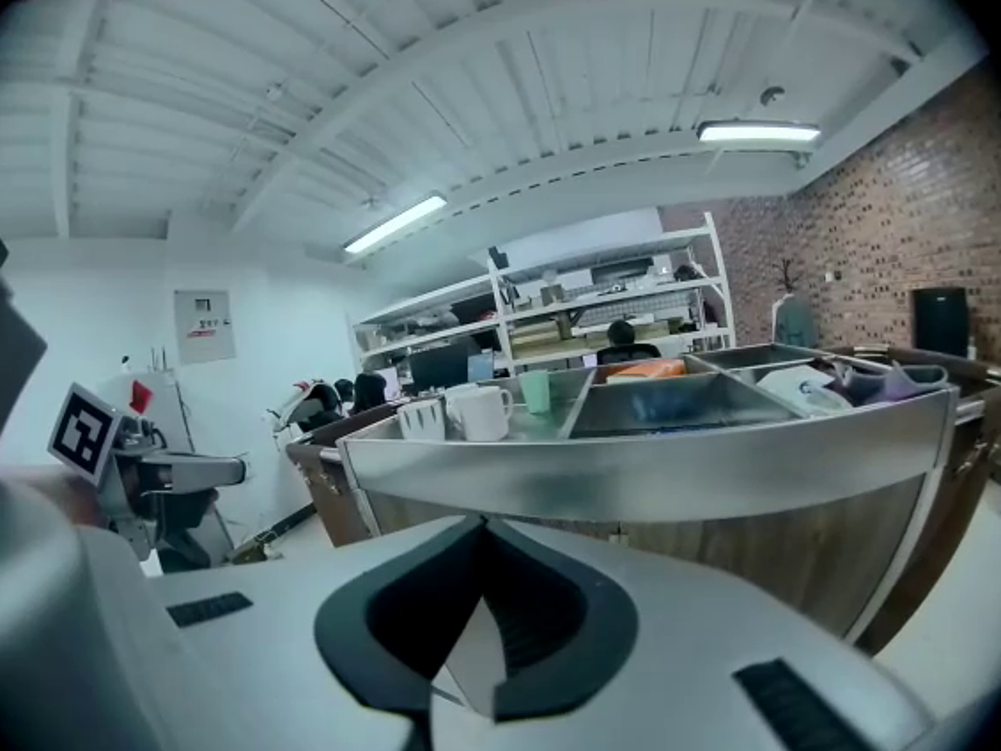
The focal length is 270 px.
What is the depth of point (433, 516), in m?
0.304
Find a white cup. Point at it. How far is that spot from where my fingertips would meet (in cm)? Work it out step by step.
Where the fingertips would meet: at (468, 503), depth: about 10.7 cm
White cup: at (420, 417), depth: about 43.9 cm
Forward = object depth - fingertip depth = 43.9 - 10.7 = 33.2 cm
Right of the fingertips: about -10.0 cm
Down from the fingertips: about 1.4 cm
Total distance = sqrt(forward^2 + right^2 + down^2) = sqrt(33.2^2 + (-10.0)^2 + 1.4^2) = 34.7 cm
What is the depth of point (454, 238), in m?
3.059
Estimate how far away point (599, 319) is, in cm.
251.5
